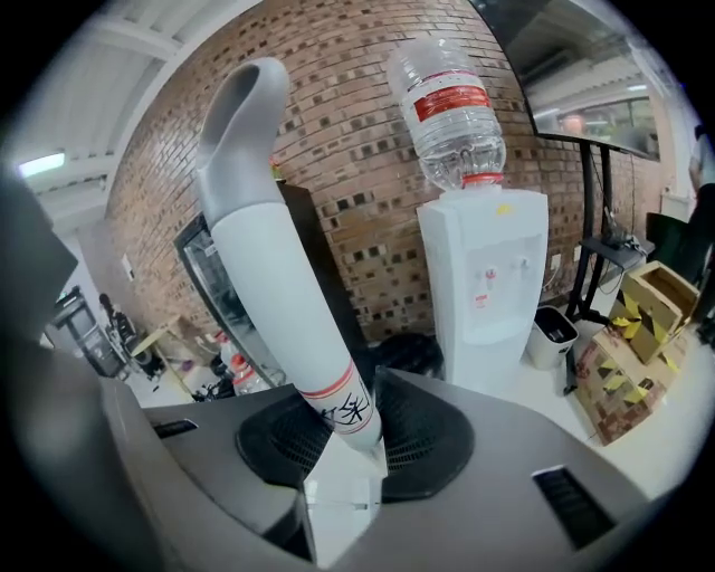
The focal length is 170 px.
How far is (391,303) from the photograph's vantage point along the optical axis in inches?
36.73

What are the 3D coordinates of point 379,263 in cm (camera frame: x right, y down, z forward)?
(10.1, -12.2, 83.0)

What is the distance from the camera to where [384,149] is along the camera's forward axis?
0.590 metres

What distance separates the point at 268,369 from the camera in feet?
2.025

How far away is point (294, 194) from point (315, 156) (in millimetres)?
262

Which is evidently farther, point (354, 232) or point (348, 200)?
point (354, 232)

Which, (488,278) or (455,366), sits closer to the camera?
(488,278)

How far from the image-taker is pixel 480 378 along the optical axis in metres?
0.558

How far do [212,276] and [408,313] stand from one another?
927 mm

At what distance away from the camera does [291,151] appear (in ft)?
2.011

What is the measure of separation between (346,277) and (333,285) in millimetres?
159

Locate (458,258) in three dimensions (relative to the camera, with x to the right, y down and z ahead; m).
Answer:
(0.239, -0.070, 0.370)

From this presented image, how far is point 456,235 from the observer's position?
34.5cm

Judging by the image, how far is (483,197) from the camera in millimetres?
319

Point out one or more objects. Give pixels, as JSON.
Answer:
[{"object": "white handle", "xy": [293, 324]}]

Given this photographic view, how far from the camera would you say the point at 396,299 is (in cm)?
92.0

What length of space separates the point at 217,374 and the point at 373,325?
1331 millimetres

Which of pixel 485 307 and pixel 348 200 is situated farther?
pixel 348 200
